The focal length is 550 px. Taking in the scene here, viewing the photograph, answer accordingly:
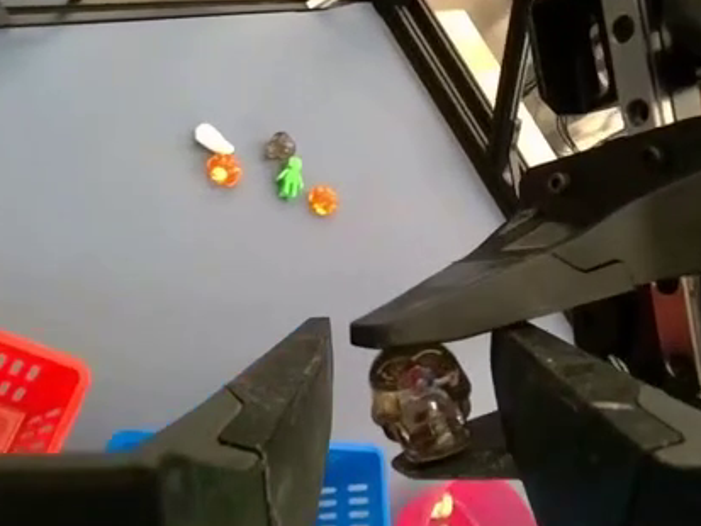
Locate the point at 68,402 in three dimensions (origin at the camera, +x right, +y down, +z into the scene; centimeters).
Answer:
(-11.8, 5.9, 23.0)

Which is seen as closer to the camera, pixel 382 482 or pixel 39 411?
pixel 39 411

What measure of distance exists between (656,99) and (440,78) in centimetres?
49.8

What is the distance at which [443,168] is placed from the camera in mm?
568

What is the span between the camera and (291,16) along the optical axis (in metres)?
0.513

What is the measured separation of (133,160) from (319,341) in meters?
0.307

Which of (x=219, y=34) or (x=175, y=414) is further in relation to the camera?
(x=219, y=34)

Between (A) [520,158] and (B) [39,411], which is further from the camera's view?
(A) [520,158]

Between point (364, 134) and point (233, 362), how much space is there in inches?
10.22

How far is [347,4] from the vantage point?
22.71 inches

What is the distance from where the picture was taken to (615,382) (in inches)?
2.95

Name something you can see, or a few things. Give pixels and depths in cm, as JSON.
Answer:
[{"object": "table", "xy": [16, 172], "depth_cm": 30.8}, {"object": "dark trinket", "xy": [420, 401], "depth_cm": 10.0}, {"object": "loose trinkets", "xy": [292, 179], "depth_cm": 41.9}]

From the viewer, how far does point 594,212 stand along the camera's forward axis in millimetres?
129

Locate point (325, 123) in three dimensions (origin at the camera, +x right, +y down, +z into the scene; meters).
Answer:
(-0.022, -0.123, 0.483)

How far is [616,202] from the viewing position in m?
0.124

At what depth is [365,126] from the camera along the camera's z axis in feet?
1.696

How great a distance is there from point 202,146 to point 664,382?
13.20 inches

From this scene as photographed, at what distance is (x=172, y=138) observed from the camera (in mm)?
380
